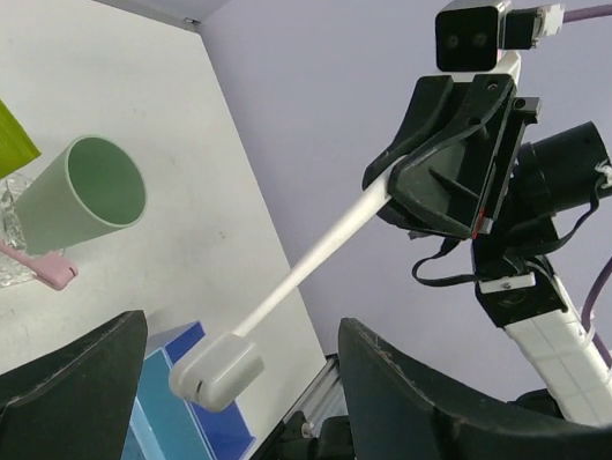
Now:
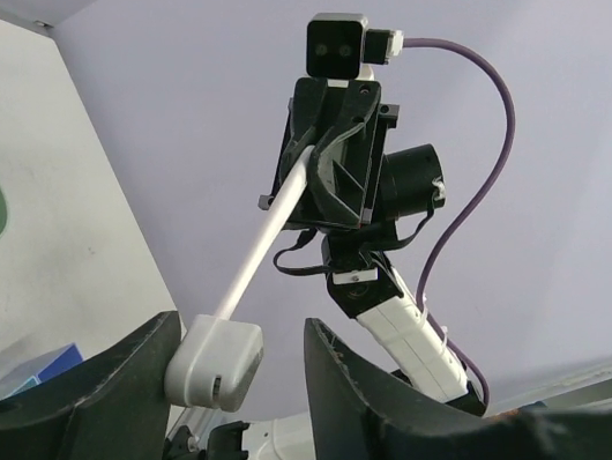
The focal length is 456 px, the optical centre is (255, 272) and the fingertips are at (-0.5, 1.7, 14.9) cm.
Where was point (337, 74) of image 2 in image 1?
[470, 66]
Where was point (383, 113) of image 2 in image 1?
[518, 108]
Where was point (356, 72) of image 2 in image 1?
[492, 62]
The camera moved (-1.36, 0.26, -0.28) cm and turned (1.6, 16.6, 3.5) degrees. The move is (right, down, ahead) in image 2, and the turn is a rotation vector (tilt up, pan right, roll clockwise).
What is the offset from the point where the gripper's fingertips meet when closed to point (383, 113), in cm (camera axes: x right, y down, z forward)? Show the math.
Match in image 1: (518, 108)
Lens distortion: too large to triangulate
Depth ≈ 32.2 cm
Right of the camera ≈ 9.2 cm
Down from the camera ≈ -11.3 cm
Offset = (right, down, depth) - fingertips = (9.2, -11.3, 32.2) - (-0.5, 1.7, 14.9) = (9.7, -13.0, 17.3) cm
Would the fingertips close on that exact spot? no
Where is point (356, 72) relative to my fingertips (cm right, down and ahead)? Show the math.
Match in image 1: (492, 62)
Lens distortion: too large to triangulate
Depth ≈ 34.0 cm
Right of the camera = (x - centre x) · depth / focal length = (356 - 255) · 34.0 / 456 = 7.5 cm
Down from the camera = (y - centre y) · depth / focal length = (72 - 272) · 34.0 / 456 = -14.9 cm
Offset = (right, down, depth) - fingertips = (7.5, -14.9, 34.0) - (-0.5, 1.7, 14.9) = (8.0, -16.6, 19.1) cm
Would the fingertips close on that exact spot? no
